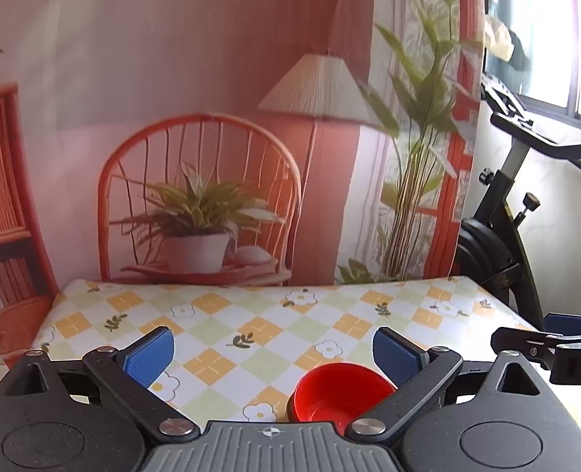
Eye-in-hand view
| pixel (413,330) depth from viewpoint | 54.4 cm. |
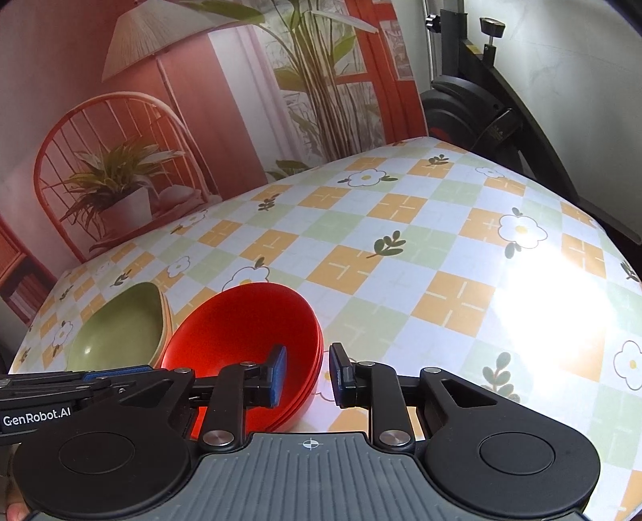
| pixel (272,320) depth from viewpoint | 19.0 cm. |
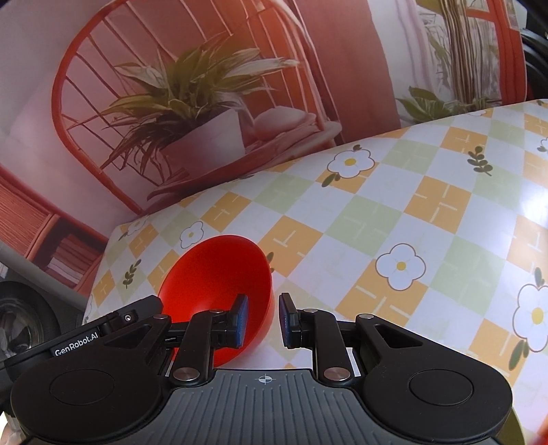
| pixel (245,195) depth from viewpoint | 32.8 cm. |
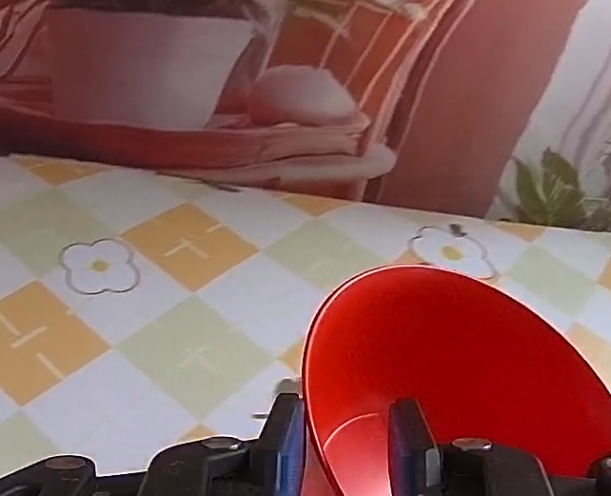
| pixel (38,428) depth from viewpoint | 28.2 cm. |
